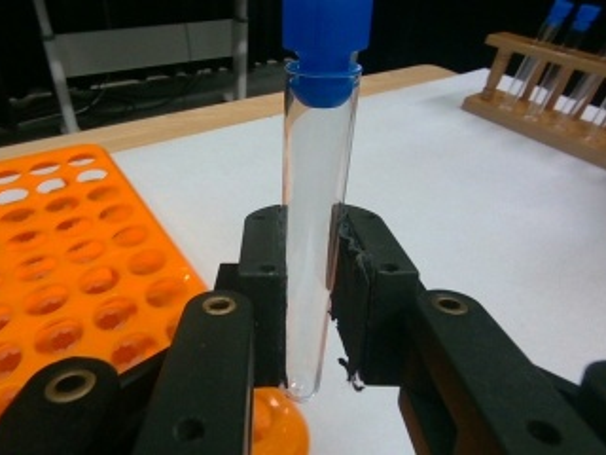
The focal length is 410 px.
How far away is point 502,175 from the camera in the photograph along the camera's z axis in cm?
39.8

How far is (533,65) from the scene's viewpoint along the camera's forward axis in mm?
458

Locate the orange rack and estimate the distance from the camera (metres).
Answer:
(12, 256), 0.184 metres

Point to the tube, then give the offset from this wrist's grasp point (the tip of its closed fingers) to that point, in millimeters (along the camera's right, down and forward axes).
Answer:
[315,190], offset (1, -14, -41)

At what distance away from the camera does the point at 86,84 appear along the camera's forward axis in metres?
1.859

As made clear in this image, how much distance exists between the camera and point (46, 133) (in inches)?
63.02

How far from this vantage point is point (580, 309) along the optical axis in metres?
0.270

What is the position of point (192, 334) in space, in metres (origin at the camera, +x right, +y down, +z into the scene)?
(-0.017, 0.017, 0.063)

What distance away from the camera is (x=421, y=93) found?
21.44 inches

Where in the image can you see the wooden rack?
(589,105)

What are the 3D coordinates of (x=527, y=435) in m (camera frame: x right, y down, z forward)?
(0.025, 0.024, 0.048)

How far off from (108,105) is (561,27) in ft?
5.983

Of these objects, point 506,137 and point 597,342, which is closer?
point 597,342

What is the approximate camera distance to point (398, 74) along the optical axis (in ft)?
2.164

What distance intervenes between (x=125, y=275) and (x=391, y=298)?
5.68 inches

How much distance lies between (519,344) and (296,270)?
0.687 feet

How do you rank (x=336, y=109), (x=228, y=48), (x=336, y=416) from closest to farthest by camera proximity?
(x=336, y=109) → (x=336, y=416) → (x=228, y=48)

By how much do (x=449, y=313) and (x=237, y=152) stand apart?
1.082ft

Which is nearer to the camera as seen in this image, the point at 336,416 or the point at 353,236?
the point at 353,236

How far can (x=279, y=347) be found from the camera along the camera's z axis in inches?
3.28
